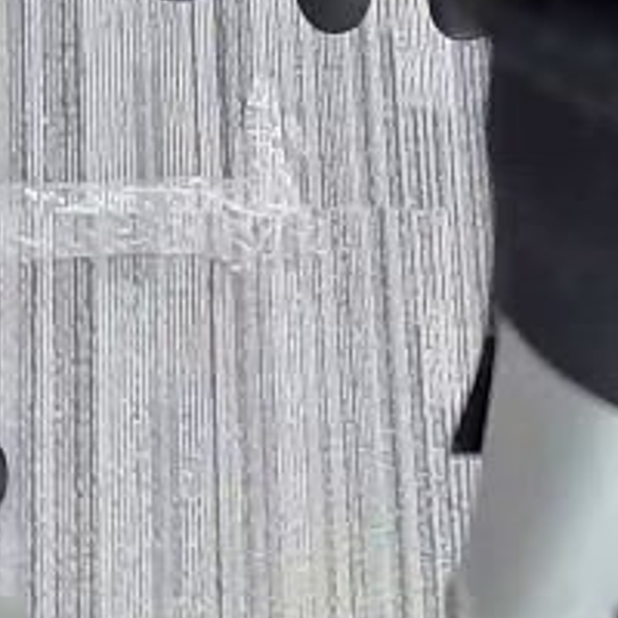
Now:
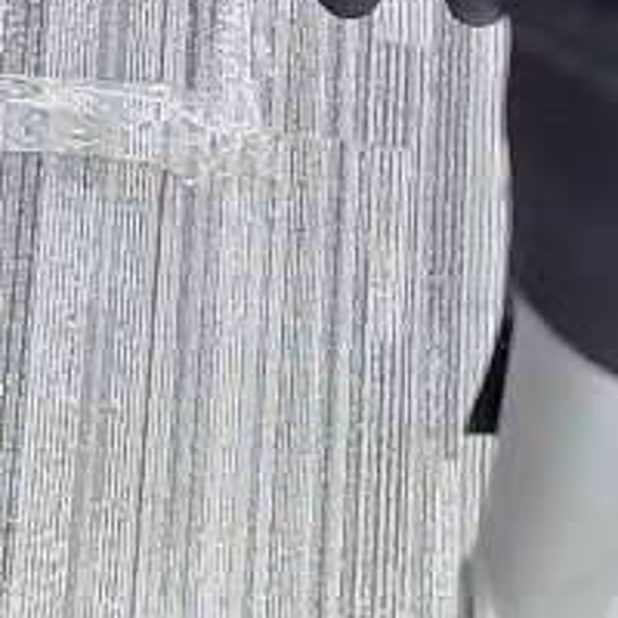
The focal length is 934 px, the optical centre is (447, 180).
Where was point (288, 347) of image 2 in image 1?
[349, 421]
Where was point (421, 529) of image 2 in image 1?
hidden
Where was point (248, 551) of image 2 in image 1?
out of view
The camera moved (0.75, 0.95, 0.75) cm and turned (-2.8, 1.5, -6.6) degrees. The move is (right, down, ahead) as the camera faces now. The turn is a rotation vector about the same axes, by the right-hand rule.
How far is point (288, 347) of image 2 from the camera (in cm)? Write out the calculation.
In image 1: (349, 421)
Lens distortion: small
Corrected for the turn = (349, 421) rotated by (2.8, -1.5, 6.6) degrees = (301, 360)
Shift in x = 301 - 288 = 13 px
Pixels from centre = 301 - 447 = -146 px
Depth = (focal length × move right - pixels from centre × move ahead) / shift = (934 × 0.75 - (-146) × 0.75) / 13 = (700.5 - (-109.5)) / 13 = 810 / 13 = 62.3 cm
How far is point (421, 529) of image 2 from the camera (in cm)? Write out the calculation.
In image 1: hidden, so can't triangulate
Depth by eye ≈ 65.3 cm
